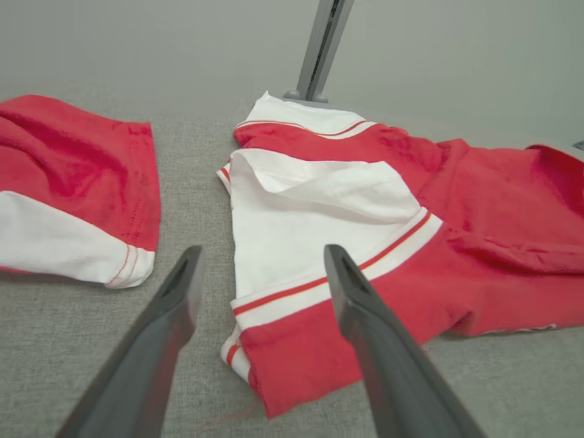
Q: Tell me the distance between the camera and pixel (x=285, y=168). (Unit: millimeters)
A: Approximately 228 millimetres.
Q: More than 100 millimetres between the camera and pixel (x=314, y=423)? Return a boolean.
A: True
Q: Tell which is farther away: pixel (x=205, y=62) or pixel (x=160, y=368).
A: Pixel (x=205, y=62).
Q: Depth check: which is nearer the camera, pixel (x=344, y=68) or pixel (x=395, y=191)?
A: Pixel (x=395, y=191).
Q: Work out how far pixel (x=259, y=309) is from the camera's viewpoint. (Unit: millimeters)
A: Approximately 145 millimetres.
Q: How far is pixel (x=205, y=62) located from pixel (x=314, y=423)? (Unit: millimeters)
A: Approximately 671 millimetres.
